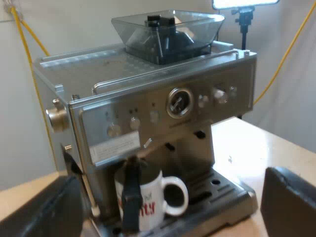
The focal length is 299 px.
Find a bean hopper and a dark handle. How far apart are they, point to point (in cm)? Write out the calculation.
Bean hopper: pixel (165, 32), depth ≈ 43.4 cm
Dark handle: pixel (131, 192), depth ≈ 38.5 cm
Offset across the image ≈ 22.6 cm
Depth offset = 43.4 - 38.5 = 4.9 cm
Total distance = √(offset across the image² + depth offset²) = √(22.6² + 4.9²) = 23.1 cm
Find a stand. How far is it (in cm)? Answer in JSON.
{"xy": [244, 14], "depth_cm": 124.8}
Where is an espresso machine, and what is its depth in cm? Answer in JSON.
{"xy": [148, 113], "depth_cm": 40.3}
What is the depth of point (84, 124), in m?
0.357
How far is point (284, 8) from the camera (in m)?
1.326
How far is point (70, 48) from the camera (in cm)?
114.1
